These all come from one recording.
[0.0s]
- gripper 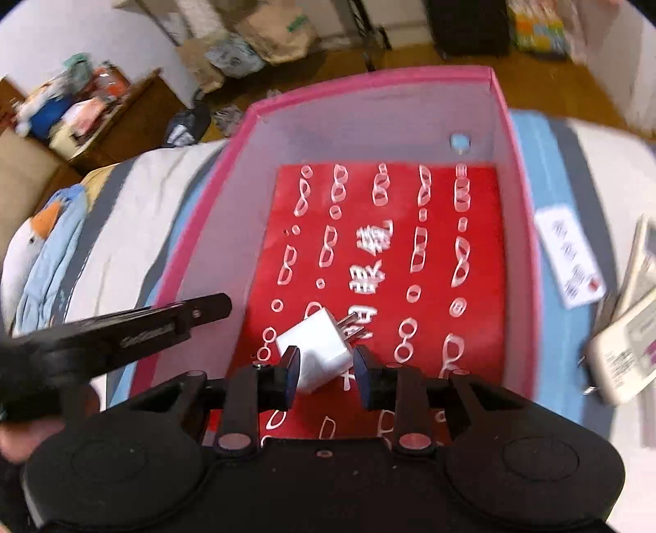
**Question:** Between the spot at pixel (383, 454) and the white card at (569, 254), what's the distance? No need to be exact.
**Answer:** 22 cm.

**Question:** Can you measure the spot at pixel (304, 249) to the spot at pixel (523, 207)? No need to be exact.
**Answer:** 17 cm.

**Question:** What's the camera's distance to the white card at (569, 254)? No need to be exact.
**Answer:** 18 cm.

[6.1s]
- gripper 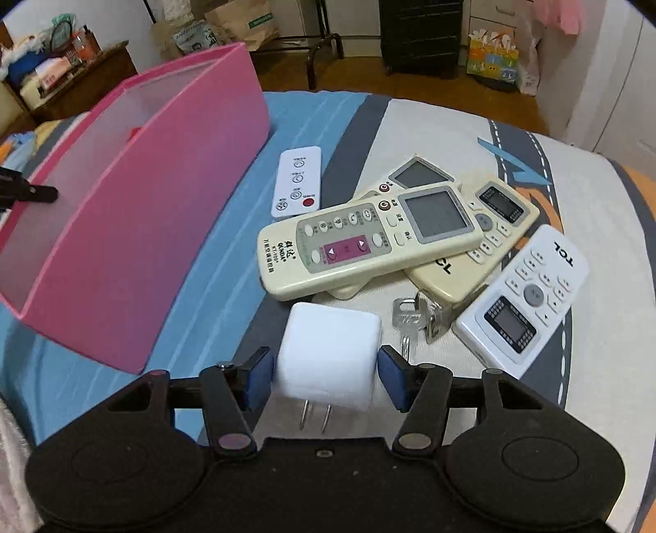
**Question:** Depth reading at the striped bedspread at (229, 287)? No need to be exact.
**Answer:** 21 cm.

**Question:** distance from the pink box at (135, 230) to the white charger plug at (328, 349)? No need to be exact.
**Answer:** 14 cm.

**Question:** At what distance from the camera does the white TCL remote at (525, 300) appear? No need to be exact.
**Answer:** 16 cm.

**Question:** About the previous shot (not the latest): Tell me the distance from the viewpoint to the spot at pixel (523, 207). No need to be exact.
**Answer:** 12 cm.

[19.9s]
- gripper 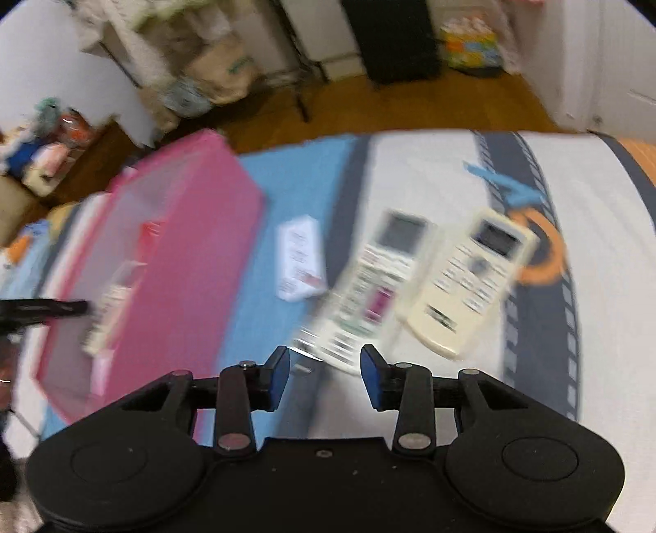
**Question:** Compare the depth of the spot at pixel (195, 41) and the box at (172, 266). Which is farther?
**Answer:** The spot at pixel (195, 41).

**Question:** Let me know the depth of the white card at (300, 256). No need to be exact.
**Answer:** 28 cm.

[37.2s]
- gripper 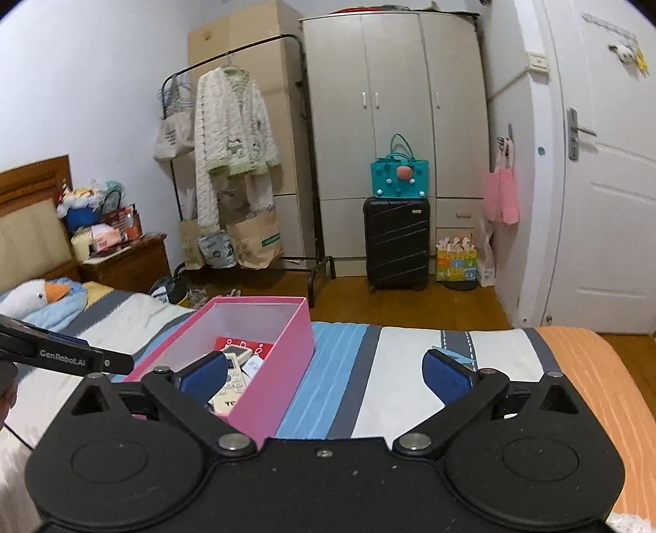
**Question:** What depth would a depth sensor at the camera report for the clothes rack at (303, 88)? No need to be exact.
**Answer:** 165 cm.

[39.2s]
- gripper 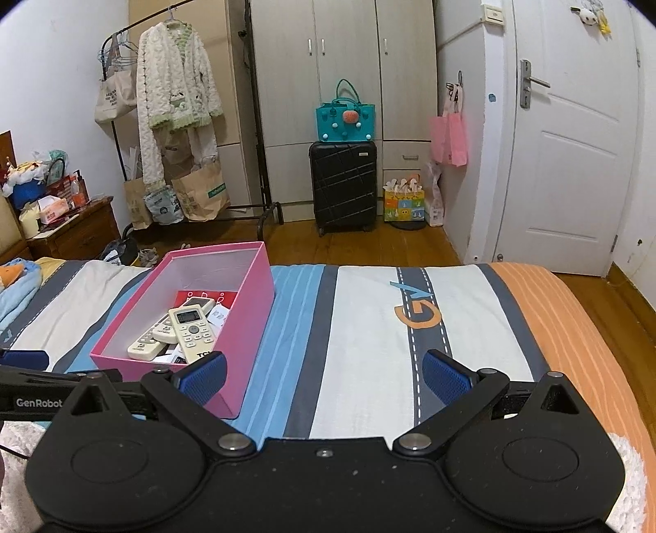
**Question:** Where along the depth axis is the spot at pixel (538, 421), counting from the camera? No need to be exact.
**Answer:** 5 cm.

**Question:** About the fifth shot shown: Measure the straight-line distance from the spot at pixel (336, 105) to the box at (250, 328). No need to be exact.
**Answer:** 137 cm.

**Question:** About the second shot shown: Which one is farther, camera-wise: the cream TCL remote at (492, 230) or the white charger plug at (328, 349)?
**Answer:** The cream TCL remote.

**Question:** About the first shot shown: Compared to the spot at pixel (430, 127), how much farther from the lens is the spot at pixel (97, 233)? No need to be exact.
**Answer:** 31 cm.

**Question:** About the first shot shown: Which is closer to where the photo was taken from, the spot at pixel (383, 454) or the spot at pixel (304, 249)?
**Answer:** The spot at pixel (383, 454).

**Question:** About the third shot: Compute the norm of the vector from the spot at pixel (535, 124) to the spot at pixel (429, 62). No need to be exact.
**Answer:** 55 cm.

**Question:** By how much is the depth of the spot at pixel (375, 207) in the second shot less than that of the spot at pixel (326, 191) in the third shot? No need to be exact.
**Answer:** 13 cm.

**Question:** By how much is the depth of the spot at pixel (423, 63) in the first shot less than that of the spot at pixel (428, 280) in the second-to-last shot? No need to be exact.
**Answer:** 77 cm.

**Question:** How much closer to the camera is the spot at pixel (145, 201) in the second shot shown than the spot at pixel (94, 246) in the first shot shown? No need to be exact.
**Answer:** 34 cm.

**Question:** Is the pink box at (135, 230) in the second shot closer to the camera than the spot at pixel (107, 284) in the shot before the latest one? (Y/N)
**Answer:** Y.

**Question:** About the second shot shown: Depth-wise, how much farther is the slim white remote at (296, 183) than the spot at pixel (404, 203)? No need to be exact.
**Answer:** 6 cm.

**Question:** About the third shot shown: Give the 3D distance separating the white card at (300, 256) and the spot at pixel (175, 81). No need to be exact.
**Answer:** 152 cm.

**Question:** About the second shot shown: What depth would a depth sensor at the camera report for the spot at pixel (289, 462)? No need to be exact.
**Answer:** 5 cm.

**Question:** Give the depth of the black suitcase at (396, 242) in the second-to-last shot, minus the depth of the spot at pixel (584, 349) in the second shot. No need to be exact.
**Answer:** 146 cm.

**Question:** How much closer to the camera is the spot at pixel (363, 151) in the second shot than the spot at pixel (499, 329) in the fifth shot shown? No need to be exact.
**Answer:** 17 cm.

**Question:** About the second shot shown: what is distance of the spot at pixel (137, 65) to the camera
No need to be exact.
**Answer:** 110 cm.

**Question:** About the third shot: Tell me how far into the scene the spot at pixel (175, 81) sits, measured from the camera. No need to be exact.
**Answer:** 116 cm.

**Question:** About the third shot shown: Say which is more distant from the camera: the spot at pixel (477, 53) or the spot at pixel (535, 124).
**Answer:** The spot at pixel (477, 53).

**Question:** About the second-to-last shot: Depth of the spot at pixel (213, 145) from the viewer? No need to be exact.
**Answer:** 133 cm.

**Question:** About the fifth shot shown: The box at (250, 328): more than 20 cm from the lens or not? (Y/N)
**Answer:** Y.

